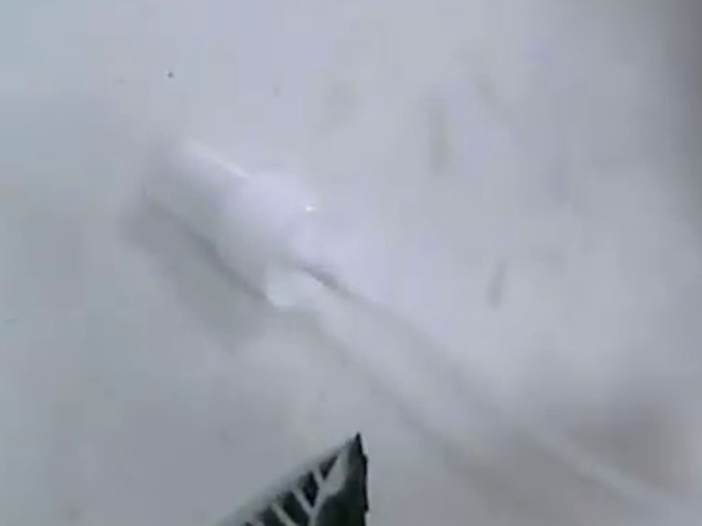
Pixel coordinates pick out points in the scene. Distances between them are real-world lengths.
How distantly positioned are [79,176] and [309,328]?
66 mm

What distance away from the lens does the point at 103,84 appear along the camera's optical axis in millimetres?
206

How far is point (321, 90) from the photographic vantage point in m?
0.193

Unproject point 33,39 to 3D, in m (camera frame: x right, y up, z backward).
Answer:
(-0.075, 0.053, -0.214)

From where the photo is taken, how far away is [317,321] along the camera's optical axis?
6.91 inches

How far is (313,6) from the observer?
200mm

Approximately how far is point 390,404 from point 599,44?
0.296ft

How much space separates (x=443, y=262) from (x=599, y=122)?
0.147ft

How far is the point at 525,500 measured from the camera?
0.158 metres

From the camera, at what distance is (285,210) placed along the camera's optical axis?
0.582 ft

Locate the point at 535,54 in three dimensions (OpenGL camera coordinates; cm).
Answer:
(4.0, 4.5, -18.9)

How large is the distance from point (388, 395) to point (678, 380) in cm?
5.5

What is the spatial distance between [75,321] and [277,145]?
5.7 cm

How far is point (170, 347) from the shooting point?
0.601 feet

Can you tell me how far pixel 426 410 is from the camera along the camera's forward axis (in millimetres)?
166

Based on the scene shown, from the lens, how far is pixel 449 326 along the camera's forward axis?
0.171 metres

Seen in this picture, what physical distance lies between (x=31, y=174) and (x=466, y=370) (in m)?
0.108

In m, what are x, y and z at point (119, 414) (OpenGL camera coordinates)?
(-0.047, -0.031, -0.179)
